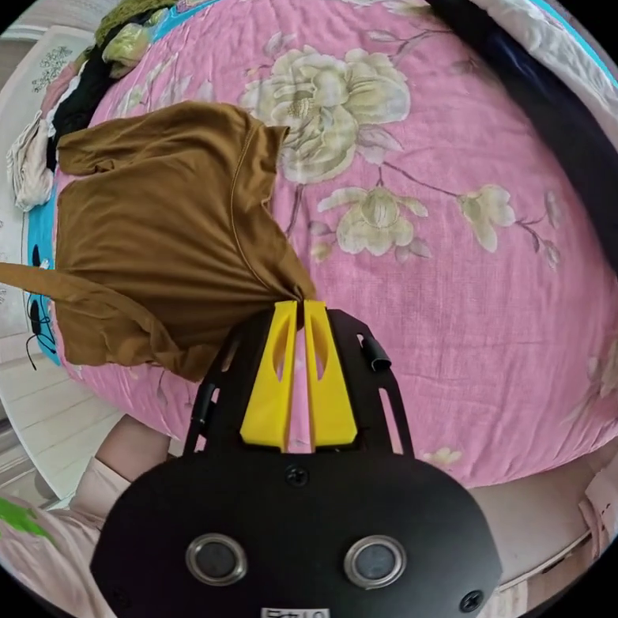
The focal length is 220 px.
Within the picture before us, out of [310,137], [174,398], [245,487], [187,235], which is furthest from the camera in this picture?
[174,398]

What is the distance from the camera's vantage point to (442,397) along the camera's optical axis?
0.19 m

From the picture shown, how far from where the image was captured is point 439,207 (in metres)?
0.17

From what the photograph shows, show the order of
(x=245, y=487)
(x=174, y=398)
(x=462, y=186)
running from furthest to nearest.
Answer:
(x=174, y=398) > (x=462, y=186) > (x=245, y=487)

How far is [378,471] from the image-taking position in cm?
4.6

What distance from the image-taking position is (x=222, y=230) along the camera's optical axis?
218 millimetres

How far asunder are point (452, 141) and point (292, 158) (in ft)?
0.55

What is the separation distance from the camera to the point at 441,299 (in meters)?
0.18

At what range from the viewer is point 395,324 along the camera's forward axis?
0.20 m

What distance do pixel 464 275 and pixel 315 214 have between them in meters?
0.15

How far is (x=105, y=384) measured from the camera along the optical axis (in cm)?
37.9

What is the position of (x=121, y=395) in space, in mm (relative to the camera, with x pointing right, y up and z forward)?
(-418, -199, 363)

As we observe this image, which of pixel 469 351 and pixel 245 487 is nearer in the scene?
pixel 245 487

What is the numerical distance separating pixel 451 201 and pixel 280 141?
0.18 meters

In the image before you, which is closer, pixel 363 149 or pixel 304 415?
pixel 363 149

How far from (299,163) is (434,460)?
369 mm

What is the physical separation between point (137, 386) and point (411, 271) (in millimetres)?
476

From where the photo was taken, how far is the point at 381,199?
180 millimetres

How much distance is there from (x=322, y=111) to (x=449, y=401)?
333mm

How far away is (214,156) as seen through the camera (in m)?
0.21

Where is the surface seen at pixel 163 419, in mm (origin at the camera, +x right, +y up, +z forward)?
(-271, -210, 330)

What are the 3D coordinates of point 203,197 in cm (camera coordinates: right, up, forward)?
(-12.2, 13.0, 21.9)

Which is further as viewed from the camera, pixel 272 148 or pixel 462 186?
pixel 272 148
